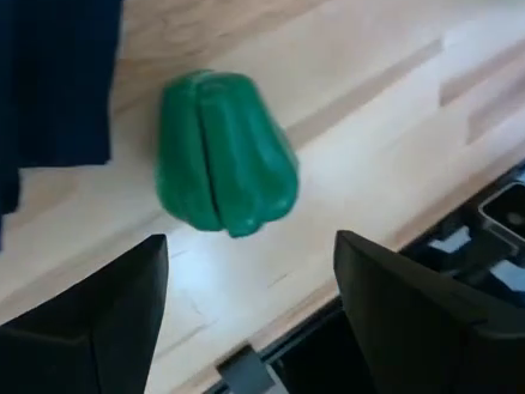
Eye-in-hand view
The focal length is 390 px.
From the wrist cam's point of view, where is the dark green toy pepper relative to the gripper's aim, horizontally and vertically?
left 1 cm and up 2 cm
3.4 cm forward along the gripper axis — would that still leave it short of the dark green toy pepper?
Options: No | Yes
No
